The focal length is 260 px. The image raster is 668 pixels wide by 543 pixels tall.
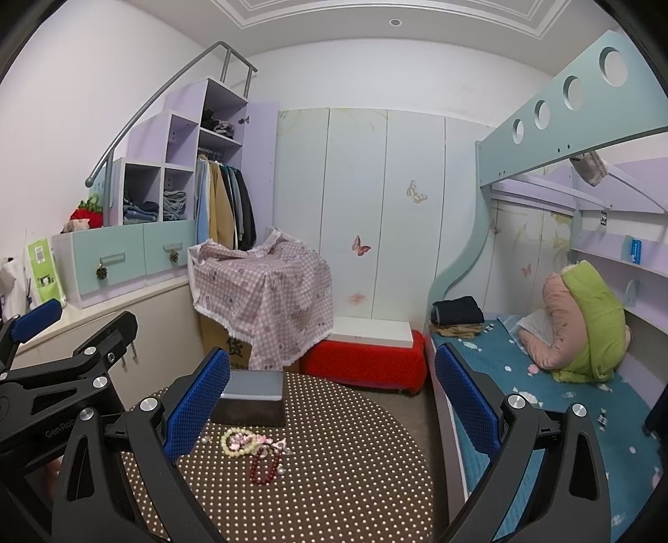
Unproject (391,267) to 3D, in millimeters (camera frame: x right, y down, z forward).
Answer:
(420, -74, 1697)

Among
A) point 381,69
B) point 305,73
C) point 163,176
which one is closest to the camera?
point 163,176

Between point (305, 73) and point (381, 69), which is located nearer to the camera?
point (381, 69)

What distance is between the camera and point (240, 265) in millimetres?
1222

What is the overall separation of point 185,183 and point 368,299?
1.40 metres

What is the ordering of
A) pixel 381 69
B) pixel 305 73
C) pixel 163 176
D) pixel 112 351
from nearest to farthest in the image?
pixel 112 351
pixel 163 176
pixel 381 69
pixel 305 73

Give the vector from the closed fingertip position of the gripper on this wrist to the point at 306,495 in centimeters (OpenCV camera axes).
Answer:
(-3.3, 26.9, 14.0)

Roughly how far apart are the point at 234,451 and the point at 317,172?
1.67 m

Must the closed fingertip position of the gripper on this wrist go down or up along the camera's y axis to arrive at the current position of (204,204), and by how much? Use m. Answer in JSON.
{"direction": "up", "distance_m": 0.449}

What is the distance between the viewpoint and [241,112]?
158.6 cm

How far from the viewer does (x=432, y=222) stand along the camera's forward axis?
5.143ft

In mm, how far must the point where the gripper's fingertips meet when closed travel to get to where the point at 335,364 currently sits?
1484

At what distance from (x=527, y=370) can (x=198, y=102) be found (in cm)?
235.3

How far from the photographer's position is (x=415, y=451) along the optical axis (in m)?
0.35

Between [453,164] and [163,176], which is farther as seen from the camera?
[453,164]

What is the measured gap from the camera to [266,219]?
1.74m

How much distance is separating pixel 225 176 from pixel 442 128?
145.9 centimetres

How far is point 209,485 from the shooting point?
0.851ft

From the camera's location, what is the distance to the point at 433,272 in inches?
64.38

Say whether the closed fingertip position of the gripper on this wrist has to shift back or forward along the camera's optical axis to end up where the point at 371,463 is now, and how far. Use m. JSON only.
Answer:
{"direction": "forward", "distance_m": 0.203}

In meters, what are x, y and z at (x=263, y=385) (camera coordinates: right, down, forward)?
(-0.120, 0.195, 0.437)

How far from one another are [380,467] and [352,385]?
135.5 cm

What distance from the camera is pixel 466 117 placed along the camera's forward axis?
135.0cm

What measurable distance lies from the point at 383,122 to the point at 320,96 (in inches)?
20.41

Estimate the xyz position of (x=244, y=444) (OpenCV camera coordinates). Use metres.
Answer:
(-0.142, 0.277, 0.353)

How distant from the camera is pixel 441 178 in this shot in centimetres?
148.9
